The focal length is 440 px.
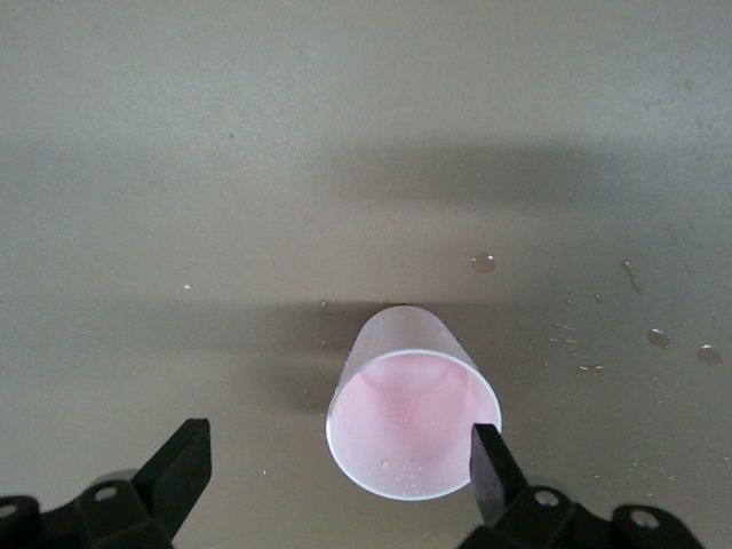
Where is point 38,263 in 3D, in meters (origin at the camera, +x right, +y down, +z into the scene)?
(-0.196, -0.009, 0.260)

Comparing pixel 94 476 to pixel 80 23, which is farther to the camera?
pixel 94 476

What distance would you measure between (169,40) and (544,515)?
0.256 m

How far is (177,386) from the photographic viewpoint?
0.284 m

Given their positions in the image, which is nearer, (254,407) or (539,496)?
(539,496)

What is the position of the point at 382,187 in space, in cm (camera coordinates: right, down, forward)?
(0.7, -5.1, 24.4)

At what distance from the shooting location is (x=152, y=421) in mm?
292

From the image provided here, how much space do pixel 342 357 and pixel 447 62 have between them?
17.6 cm

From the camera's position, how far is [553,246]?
25.2cm

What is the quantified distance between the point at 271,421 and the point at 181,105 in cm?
19.7

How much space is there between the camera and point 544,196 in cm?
24.4

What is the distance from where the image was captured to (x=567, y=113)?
231 millimetres

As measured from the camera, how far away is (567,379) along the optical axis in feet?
0.911

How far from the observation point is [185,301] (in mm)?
266

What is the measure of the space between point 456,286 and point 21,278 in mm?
260

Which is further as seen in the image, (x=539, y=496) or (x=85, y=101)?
(x=85, y=101)

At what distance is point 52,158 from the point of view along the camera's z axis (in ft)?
0.793
